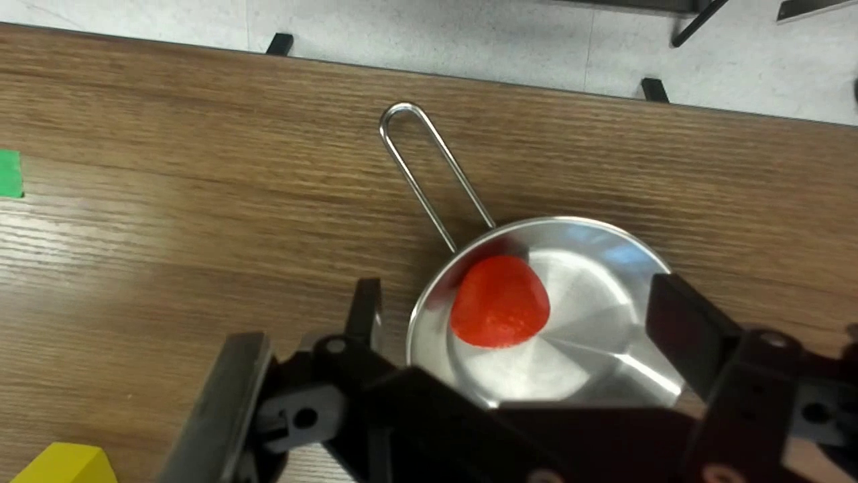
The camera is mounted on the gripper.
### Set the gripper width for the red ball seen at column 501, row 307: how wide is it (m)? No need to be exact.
0.04

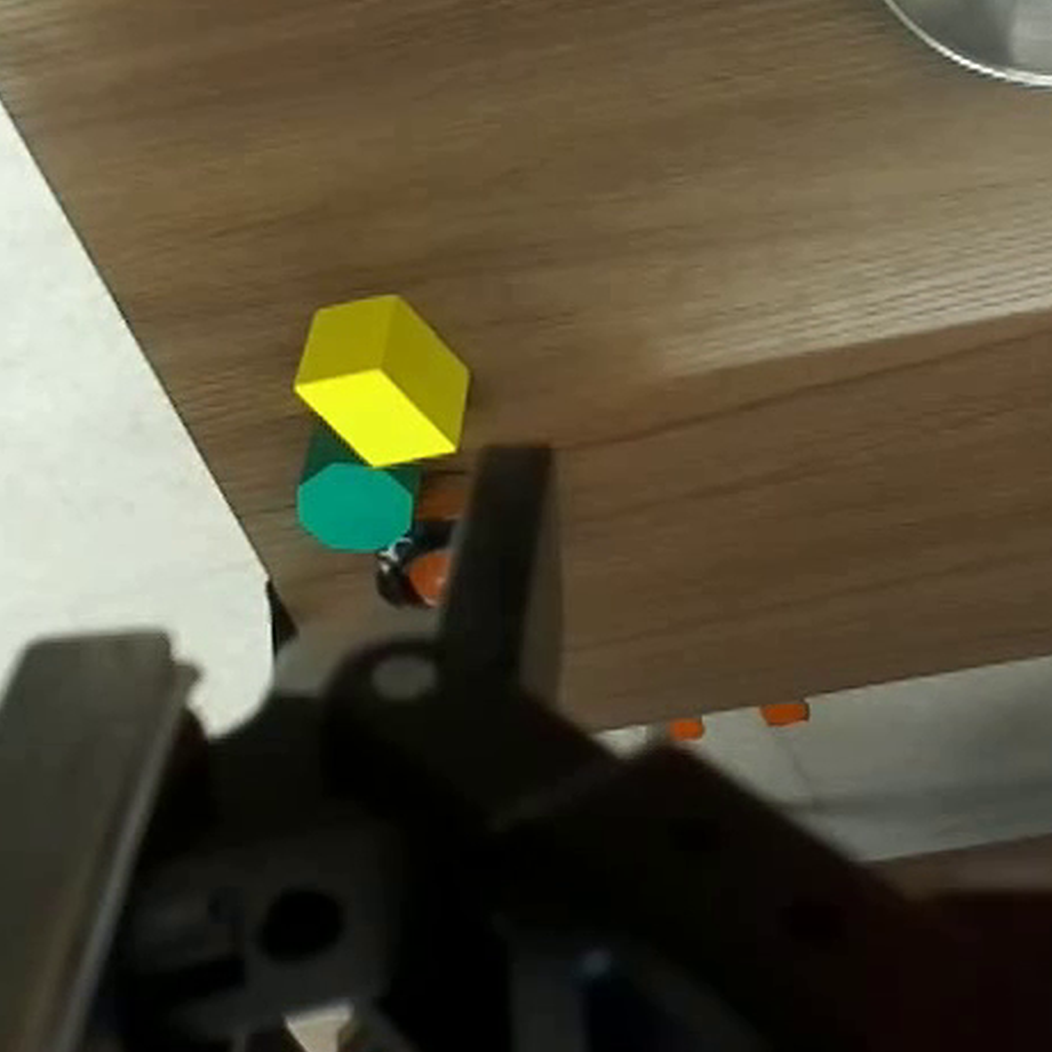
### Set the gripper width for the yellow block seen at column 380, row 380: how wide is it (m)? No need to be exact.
0.04

